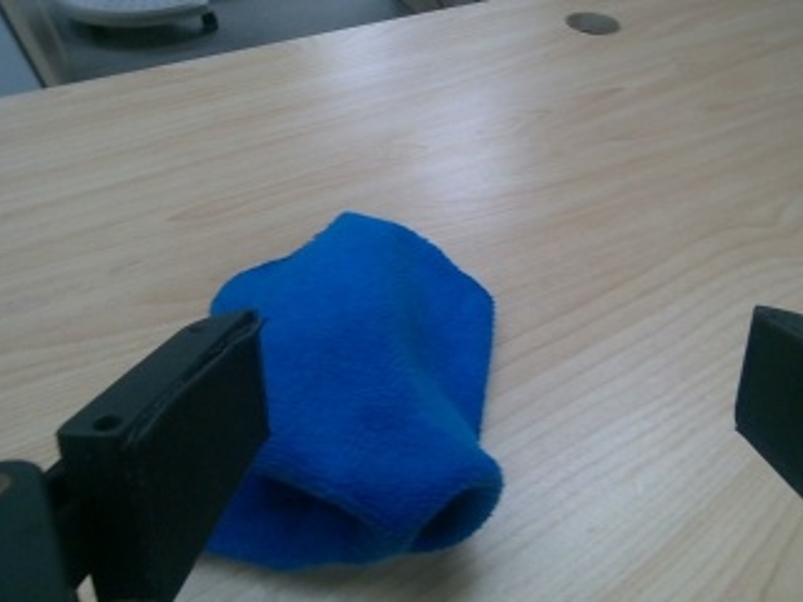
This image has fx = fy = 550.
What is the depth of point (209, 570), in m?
0.179
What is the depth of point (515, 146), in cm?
35.2
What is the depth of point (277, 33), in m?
1.748
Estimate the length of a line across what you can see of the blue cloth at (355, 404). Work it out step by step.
Actual size ≈ 12.8 cm
Edges: (355, 214), (355, 563)
Size in pixels = 563 − 214 = 349 px
